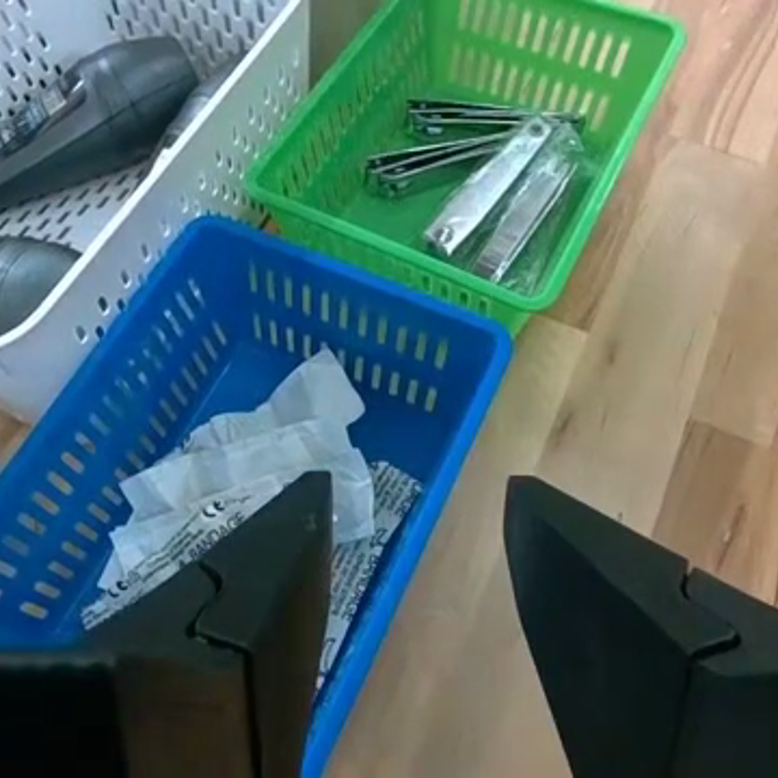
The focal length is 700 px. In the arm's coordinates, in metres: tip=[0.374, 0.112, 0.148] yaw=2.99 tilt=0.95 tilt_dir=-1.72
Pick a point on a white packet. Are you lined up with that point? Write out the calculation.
White packet: at (357, 554)
Spot straight below the gripper: (396, 693)
Gap right in the image ≈ -0.012 m
Gap up in the image ≈ 0.038 m
Image right, in the arm's axes = (cos(yaw), sin(yaw)) = (cos(2.99), sin(2.99)) = (-0.989, 0.151)
Image up, in the arm's axes = (-sin(yaw), cos(yaw)) = (-0.151, -0.989)
Move = gap right × image right + gap up × image up = -0.012 × (-0.989, 0.151) + 0.038 × (-0.151, -0.989) = (0.006, -0.039) m
Goal = tip + move = (0.374, 0.112) + (0.006, -0.039) = (0.380, 0.073) m
Length of the move = √(0.006² + (-0.039)²) = 0.039 m
Lined up (within 0.02 m)? 0.039 ≥ 0.02, so no
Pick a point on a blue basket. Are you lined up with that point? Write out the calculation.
Blue basket: at (247, 301)
Spot straight below the gripper: (396, 693)
Gap right in the image ≈ -0.051 m
Gap up in the image ≈ 0.124 m
Image right, in the arm's axes = (cos(yaw), sin(yaw)) = (cos(2.99), sin(2.99)) = (-0.989, 0.151)
Image up, in the arm's axes = (-sin(yaw), cos(yaw)) = (-0.151, -0.989)
Move = gap right × image right + gap up × image up = -0.051 × (-0.989, 0.151) + 0.124 × (-0.151, -0.989) = (0.032, -0.130) m
Goal = tip + move = (0.374, 0.112) + (0.032, -0.130) = (0.406, -0.018) m
Length of the move = √(0.032² + (-0.130)²) = 0.134 m
Lined up (within 0.02 m)? 0.134 ≥ 0.02, so no
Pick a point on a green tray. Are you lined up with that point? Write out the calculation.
Green tray: at (554, 55)
Spot straight below the gripper: (396, 693)
Gap right in the image ≈ 0.073 m
Gap up in the image ≈ 0.244 m
Image right, in the arm's axes = (cos(yaw), sin(yaw)) = (cos(2.99), sin(2.99)) = (-0.989, 0.151)
Image up, in the arm's axes = (-sin(yaw), cos(yaw)) = (-0.151, -0.989)
Move = gap right × image right + gap up × image up = 0.073 × (-0.989, 0.151) + 0.244 × (-0.151, -0.989) = (-0.109, -0.230) m
Goal = tip + move = (0.374, 0.112) + (-0.109, -0.230) = (0.265, -0.118) m
Length of the move = √((-0.109)² + (-0.230)²) = 0.255 m
Lined up (within 0.02 m)? 0.255 ≥ 0.02, so no
